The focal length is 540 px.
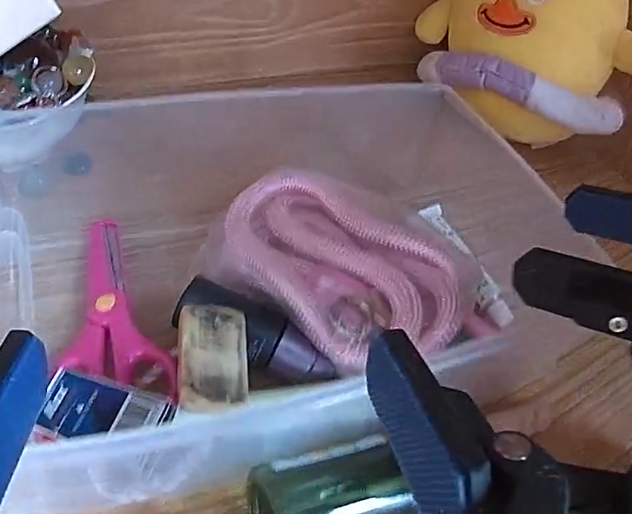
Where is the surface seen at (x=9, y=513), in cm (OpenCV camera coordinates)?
(-9.6, 9.0, 14.2)

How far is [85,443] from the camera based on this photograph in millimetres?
119

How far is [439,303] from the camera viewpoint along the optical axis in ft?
0.667

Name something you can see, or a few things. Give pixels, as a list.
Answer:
- green glass bottle [327,504]

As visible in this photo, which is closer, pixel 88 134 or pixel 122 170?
pixel 88 134

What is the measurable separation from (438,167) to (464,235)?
43 mm

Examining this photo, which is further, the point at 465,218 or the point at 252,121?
the point at 465,218

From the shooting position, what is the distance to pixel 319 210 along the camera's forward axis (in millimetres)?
247

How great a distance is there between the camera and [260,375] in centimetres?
20.5

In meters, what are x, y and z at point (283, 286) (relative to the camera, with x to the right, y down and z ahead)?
(-0.012, 0.012, 0.209)

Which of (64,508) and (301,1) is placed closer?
(64,508)

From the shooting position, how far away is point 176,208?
0.275 metres

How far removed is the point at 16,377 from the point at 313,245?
0.512ft

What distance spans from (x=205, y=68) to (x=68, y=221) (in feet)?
0.584

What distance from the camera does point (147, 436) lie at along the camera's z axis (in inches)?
4.90

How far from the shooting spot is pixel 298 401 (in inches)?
5.58

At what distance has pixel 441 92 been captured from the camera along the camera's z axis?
0.956 ft

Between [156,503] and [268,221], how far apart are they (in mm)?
132
